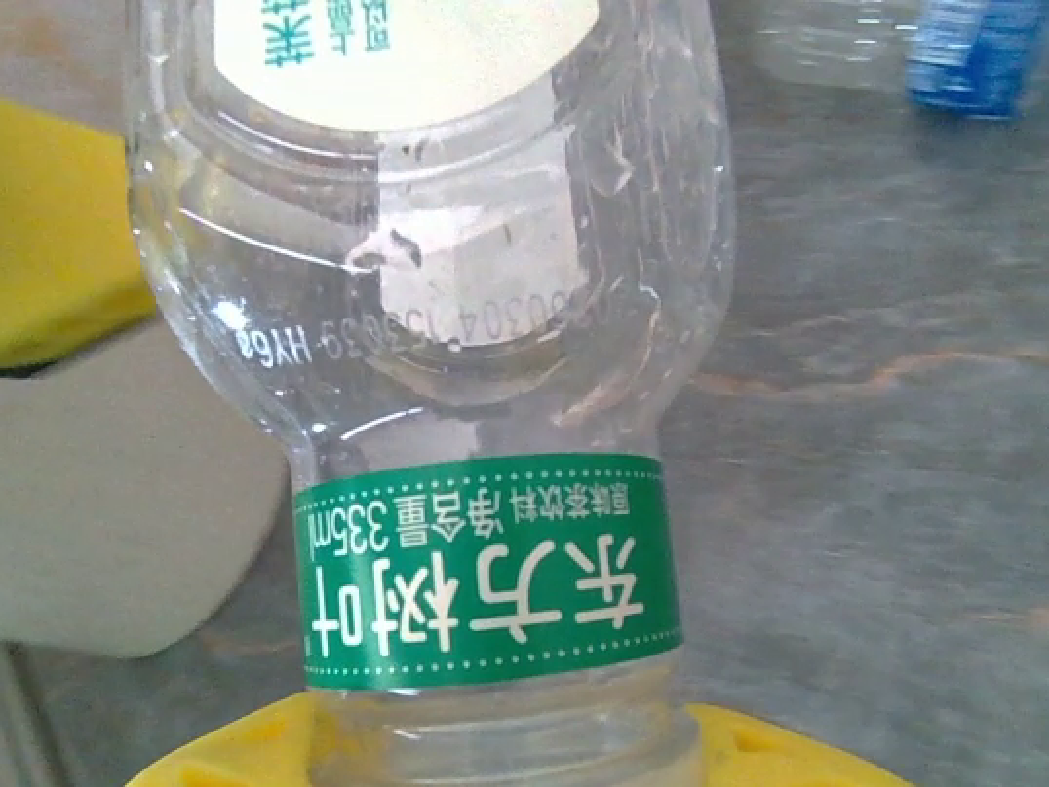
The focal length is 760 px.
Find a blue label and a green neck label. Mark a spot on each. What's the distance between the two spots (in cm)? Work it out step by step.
Blue label: pixel (973, 49), depth ≈ 30.5 cm
Green neck label: pixel (494, 569), depth ≈ 7.0 cm
Gap across the image ≈ 25.2 cm
Depth gap = 30.5 - 7.0 = 23.5 cm
Distance = √(gap across the image² + depth gap²) = √(25.2² + 23.5²) = 34.5 cm
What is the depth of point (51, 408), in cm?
36.3
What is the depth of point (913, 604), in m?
0.274
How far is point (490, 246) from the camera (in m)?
0.073
